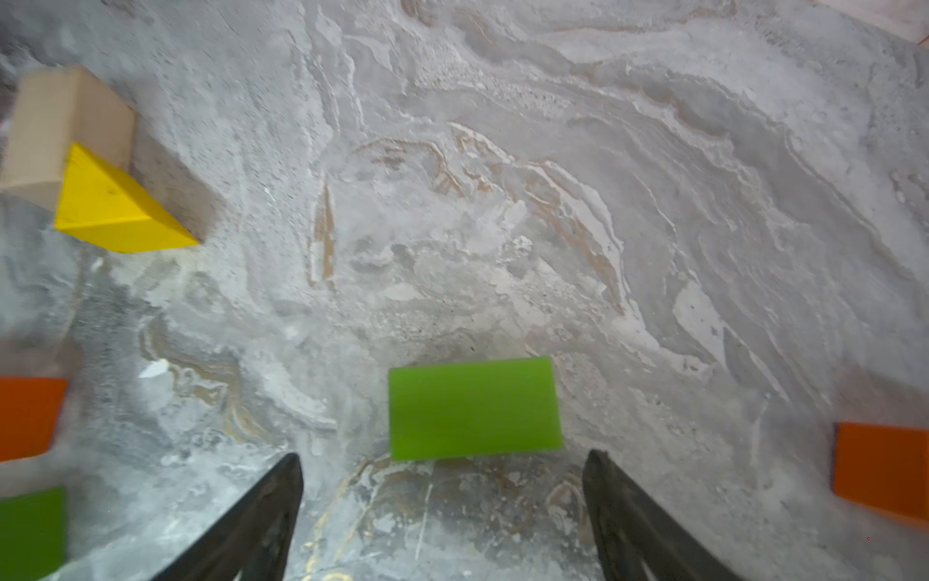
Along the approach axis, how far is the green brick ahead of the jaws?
2.3cm.
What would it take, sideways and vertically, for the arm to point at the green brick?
1.0cm to the right / 0.0cm up.
